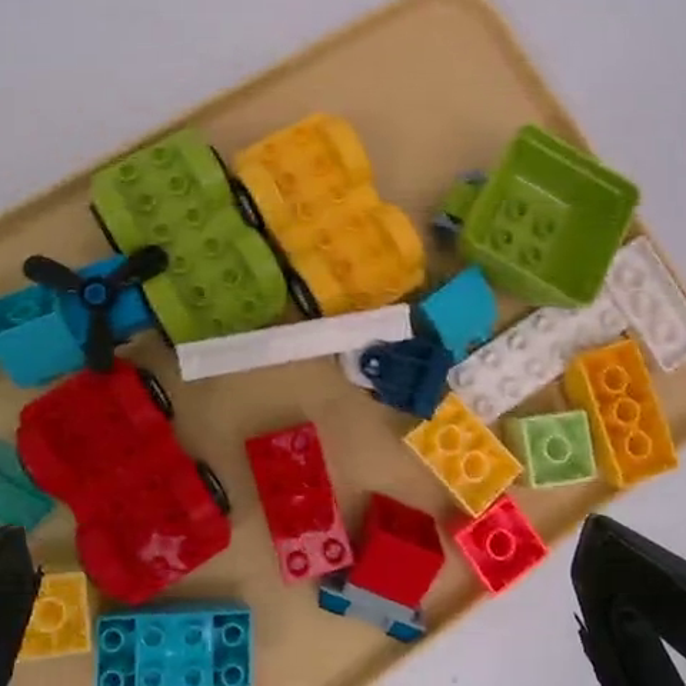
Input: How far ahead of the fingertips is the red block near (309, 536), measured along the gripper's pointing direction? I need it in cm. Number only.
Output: 10.9
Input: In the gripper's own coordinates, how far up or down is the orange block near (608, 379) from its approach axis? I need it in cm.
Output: down 5.8
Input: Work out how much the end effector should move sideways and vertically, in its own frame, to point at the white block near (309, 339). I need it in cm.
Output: right 0.3 and down 2.5
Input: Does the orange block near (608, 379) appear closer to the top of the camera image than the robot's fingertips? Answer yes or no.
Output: Yes
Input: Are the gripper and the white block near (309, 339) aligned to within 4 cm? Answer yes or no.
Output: Yes
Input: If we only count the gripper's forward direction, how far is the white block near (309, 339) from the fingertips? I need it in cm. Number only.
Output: 13.7
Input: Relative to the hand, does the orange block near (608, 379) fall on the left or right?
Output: right
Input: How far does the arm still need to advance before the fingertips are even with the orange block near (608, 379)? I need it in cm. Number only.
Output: 16.2
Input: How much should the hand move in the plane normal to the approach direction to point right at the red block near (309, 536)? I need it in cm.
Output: right 0.3 and down 10.5
